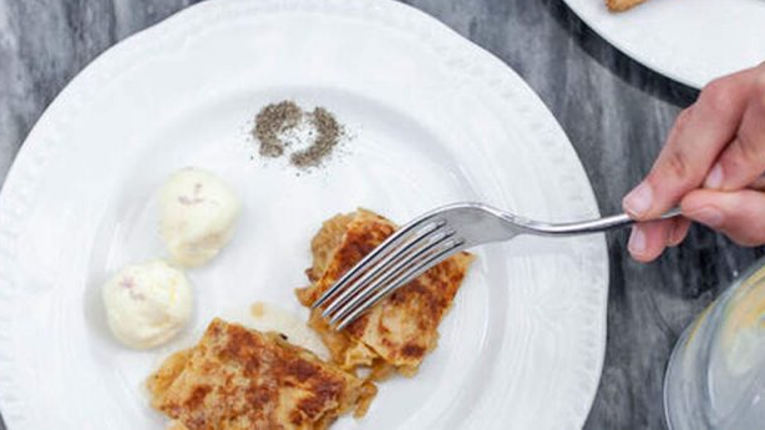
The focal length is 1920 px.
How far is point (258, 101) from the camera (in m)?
0.667
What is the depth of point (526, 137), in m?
0.647
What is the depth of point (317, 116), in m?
0.665
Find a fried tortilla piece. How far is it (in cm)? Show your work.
Position in the image: (390, 317)
Edges: (324, 222), (422, 360)
Size in pixels = sqrt((422 - 324)**2 + (360 - 222)**2) = 169 px
Real size ~ 5.6 cm
Distance from the camera = focal length * real size / size in pixels = 1920 * 5.6 / 169 = 63.6 cm
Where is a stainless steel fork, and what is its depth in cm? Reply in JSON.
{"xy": [507, 224], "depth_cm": 62.4}
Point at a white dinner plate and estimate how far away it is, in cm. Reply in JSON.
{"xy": [695, 10], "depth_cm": 65.0}
